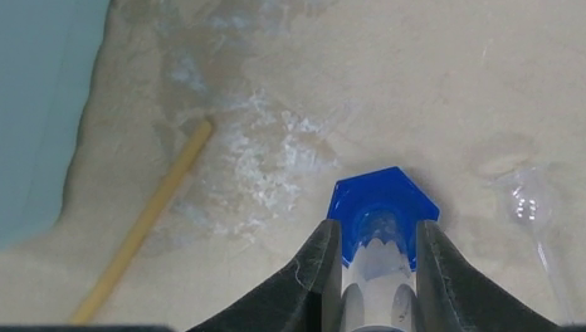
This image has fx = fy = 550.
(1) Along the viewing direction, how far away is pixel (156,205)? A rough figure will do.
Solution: 0.30 m
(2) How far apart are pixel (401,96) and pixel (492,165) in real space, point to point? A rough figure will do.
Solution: 0.06 m
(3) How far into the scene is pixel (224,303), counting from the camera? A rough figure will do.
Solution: 0.29 m
